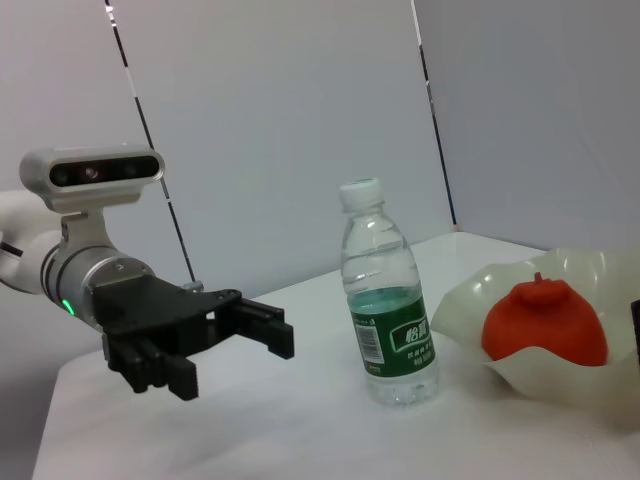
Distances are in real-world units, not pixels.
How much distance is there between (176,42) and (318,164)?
24.6cm

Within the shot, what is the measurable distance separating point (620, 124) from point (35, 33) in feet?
2.19

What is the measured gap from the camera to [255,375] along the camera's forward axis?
23.69 inches

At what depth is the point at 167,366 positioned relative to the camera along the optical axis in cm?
33.3

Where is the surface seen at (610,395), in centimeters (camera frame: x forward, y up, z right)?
(40.2, -10.1, 18.7)

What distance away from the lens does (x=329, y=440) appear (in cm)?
45.8

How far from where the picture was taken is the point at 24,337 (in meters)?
0.79

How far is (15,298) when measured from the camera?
30.75 inches

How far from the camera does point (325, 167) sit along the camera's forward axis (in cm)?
87.0

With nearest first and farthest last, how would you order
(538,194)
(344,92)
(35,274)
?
(35,274) < (538,194) < (344,92)

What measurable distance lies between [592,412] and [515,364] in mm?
64

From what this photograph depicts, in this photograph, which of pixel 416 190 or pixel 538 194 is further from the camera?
pixel 416 190

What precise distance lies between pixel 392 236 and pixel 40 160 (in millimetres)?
247

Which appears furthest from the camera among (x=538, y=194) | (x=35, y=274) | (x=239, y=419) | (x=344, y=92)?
(x=344, y=92)

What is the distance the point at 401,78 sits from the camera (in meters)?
0.87

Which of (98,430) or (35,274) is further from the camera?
(98,430)

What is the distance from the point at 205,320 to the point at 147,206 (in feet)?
1.58

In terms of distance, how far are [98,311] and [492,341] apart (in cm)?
28.5

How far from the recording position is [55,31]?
74.4 centimetres

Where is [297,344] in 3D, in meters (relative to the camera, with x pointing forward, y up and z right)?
(0.654, -0.112, -0.031)

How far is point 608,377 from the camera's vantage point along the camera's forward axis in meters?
0.38

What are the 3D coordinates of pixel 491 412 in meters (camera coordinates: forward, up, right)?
(0.443, -0.124, 0.120)

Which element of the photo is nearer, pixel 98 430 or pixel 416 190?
pixel 98 430
